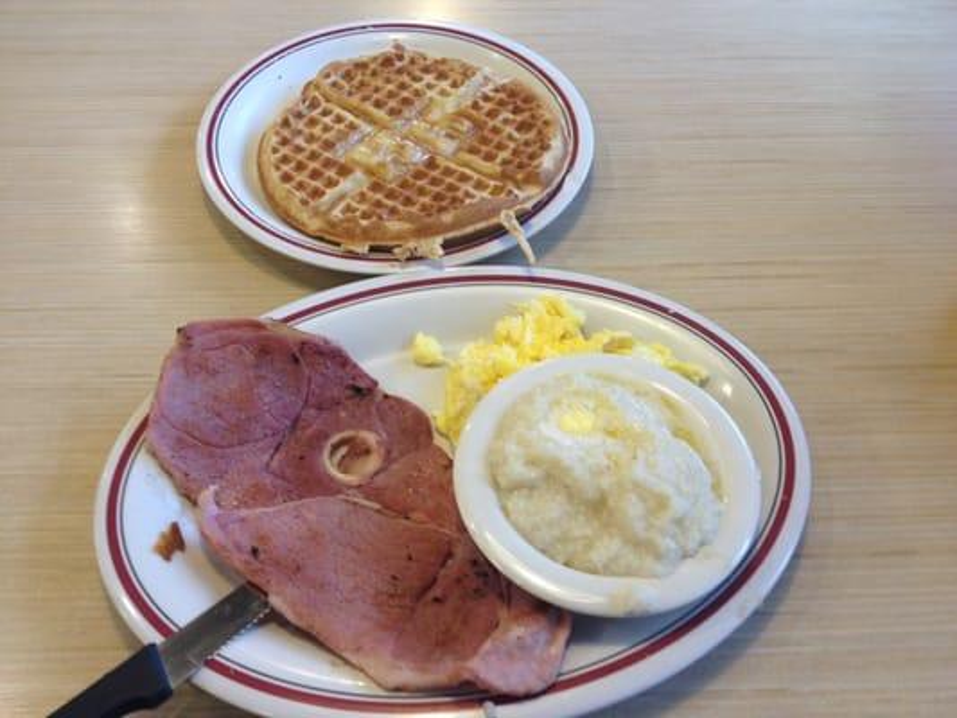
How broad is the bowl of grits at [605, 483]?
Roughly 12.7 cm.
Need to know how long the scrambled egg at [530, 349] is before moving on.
Roughly 13.3 cm.
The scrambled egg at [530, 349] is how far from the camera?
Roughly 66.7 cm.
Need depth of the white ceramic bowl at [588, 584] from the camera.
Roughly 55.4 cm.
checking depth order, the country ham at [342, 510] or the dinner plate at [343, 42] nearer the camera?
The country ham.
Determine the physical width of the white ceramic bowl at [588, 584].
Roughly 12.4 cm.
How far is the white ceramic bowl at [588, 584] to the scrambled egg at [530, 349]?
Roughly 14.8 cm.
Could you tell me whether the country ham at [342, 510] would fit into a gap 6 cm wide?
No.
